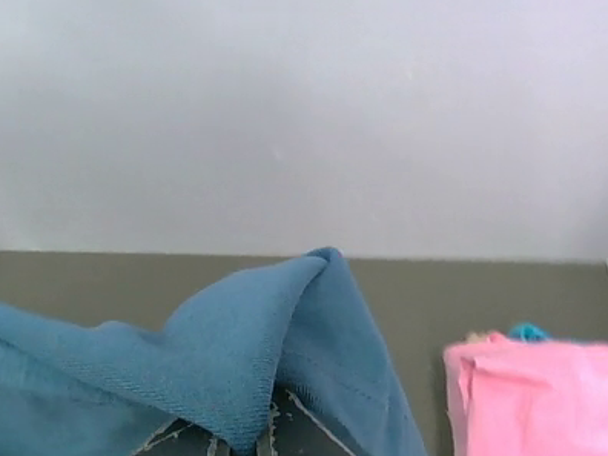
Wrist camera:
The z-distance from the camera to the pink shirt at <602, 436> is 50.9 centimetres.
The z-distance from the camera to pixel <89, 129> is 64.0 centimetres.
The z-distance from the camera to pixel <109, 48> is 56.8 centimetres.
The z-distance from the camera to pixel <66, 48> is 57.1 centimetres.
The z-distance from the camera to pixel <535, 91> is 57.4 centimetres.
